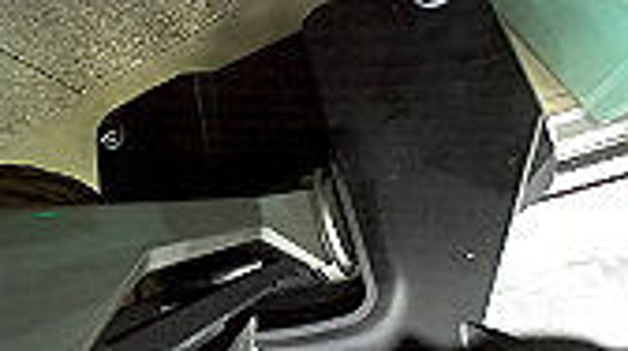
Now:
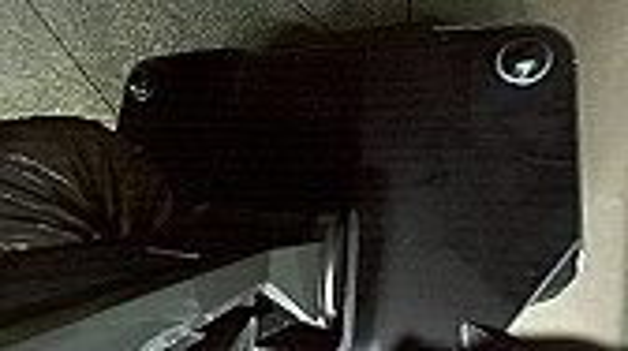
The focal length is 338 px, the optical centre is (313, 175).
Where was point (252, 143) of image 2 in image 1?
[226, 148]
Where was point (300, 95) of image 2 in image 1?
[255, 89]
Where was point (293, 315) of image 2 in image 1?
[302, 262]
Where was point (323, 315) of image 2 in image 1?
[336, 261]
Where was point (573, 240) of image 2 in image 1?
[537, 117]
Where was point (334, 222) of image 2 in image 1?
[318, 176]
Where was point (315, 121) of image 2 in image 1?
[275, 106]
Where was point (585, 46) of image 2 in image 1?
out of view
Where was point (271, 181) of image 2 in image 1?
[253, 174]
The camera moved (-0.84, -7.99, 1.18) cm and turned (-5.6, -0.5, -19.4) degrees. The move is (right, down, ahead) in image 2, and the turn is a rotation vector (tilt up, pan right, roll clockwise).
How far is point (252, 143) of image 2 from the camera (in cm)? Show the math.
In image 1: (226, 148)
Lens distortion: small
Corrected for the turn = (226, 148) rotated by (5.6, 0.5, 19.4) degrees = (247, 88)
Shift in y = 88 − 143 = -55 px
Pixels from centre = 88 − 175 = -87 px
Depth = (focal length × move down − pixels from centre × move ahead) ÷ shift = (338 × (-7.99) − (-87) × 1.18) ÷ (-55) = (-2700.62 − (-102.66)) ÷ (-55) = -2597.96 ÷ (-55) = 47.2 cm
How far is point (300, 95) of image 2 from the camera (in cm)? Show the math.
In image 1: (255, 89)
Lens distortion: small
Corrected for the turn = (255, 89) rotated by (5.6, 0.5, 19.4) degrees = (295, 39)
Shift in y = 39 − 95 = -56 px
Pixels from centre = 39 − 175 = -136 px
Depth = (focal length × move down − pixels from centre × move ahead) ÷ shift = (338 × (-7.99) − (-136) × 1.18) ÷ (-56) = (-2700.62 − (-160.48)) ÷ (-56) = -2540.14 ÷ (-56) = 45.4 cm
